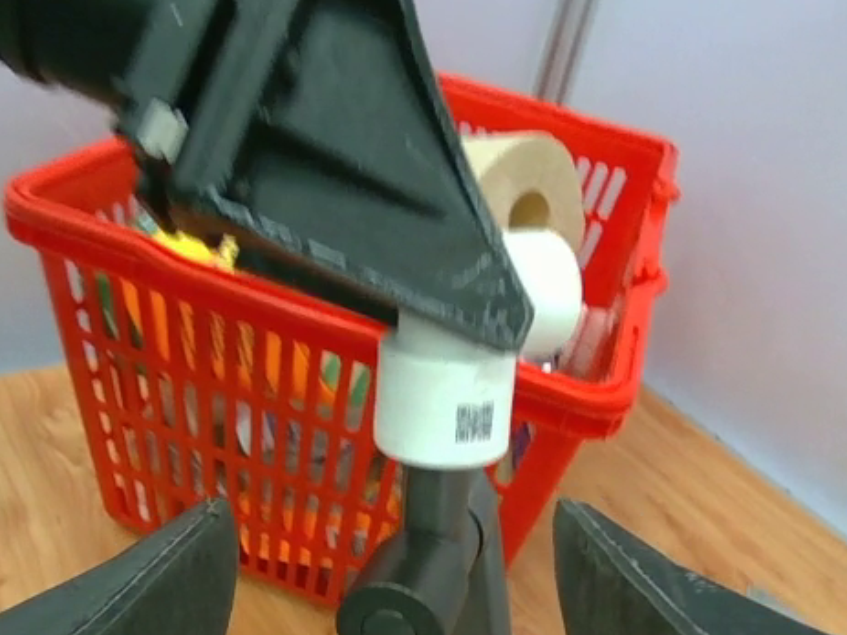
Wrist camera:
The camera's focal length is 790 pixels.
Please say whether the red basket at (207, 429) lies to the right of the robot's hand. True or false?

false

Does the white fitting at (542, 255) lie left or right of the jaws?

right

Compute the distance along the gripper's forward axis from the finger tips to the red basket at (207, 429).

19.0 centimetres

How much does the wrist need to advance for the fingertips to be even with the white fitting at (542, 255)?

7.9 centimetres

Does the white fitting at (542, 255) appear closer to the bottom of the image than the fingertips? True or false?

false

